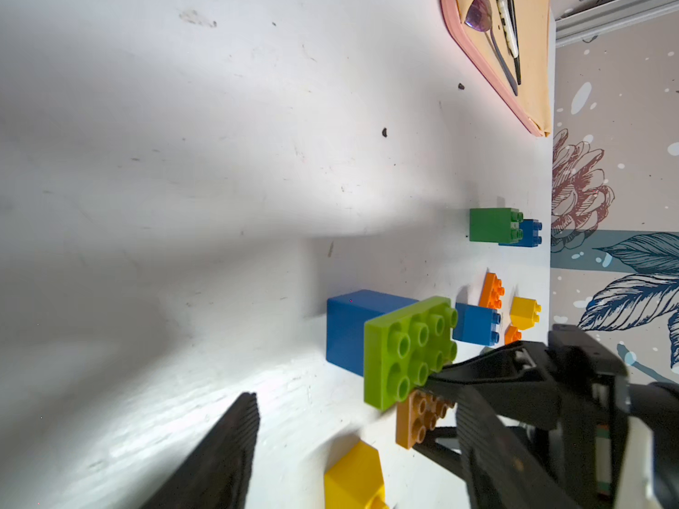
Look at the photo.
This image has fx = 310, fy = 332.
How far in the gripper's pointing direction does the blue brick at (347, 326) lie beyond the fingertips? No need to be exact.
Answer:
Something like 2 inches.
